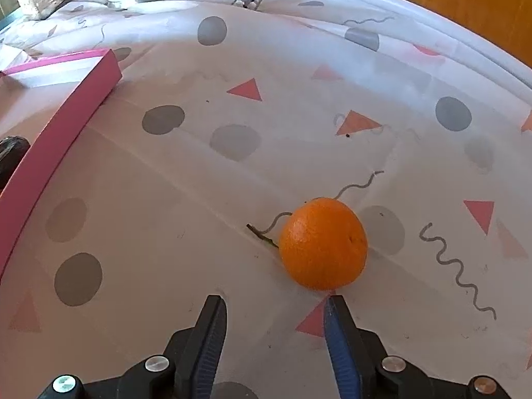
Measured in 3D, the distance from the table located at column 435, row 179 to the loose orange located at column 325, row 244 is 107 mm.
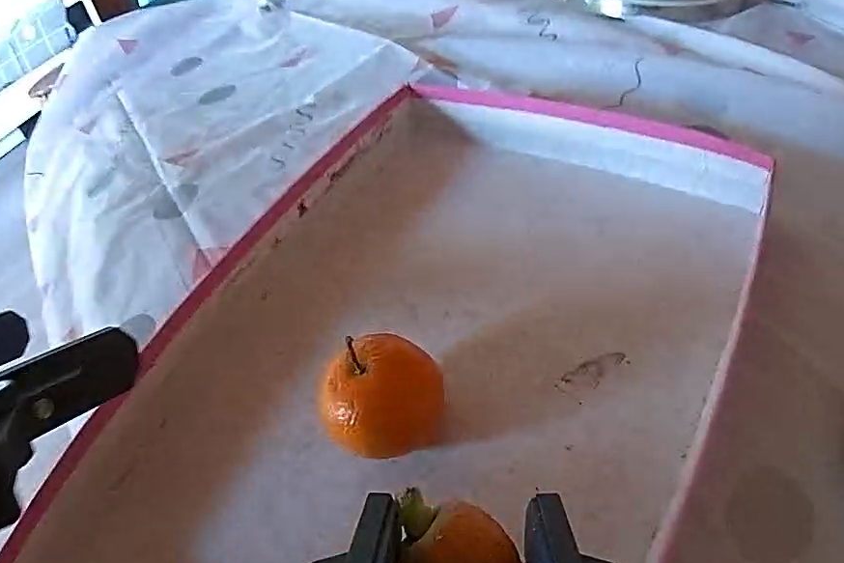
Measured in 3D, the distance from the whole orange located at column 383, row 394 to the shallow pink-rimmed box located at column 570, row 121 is 162 mm.
